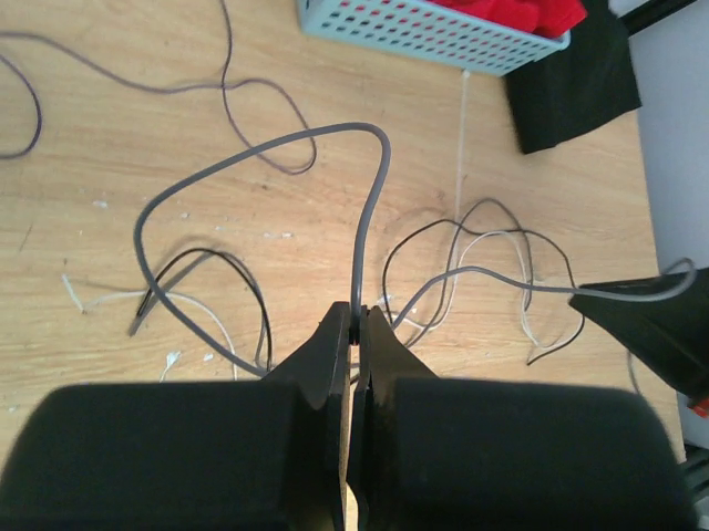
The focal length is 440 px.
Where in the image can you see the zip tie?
(460, 144)

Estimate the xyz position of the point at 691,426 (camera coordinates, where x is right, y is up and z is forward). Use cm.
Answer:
(53.9, -25.6, 68.8)

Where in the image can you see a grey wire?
(382,170)

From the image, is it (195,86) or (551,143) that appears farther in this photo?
(551,143)

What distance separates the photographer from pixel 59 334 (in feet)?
0.86

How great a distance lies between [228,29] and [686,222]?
0.74 m

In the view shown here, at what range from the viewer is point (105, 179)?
287 mm

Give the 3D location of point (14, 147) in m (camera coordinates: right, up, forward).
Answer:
(-0.208, 0.073, 0.263)

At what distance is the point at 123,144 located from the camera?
29.5cm

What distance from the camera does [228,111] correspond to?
1.108 ft

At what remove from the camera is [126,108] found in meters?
0.30

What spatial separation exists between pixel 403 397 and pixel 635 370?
2.266 feet

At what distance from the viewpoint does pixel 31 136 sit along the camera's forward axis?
26.8cm

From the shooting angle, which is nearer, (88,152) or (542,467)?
(542,467)

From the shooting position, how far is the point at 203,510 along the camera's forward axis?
29 millimetres

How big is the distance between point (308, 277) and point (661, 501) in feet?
1.09

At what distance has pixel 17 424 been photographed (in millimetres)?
246

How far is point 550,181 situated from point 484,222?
141 mm

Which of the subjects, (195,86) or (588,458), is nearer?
(588,458)
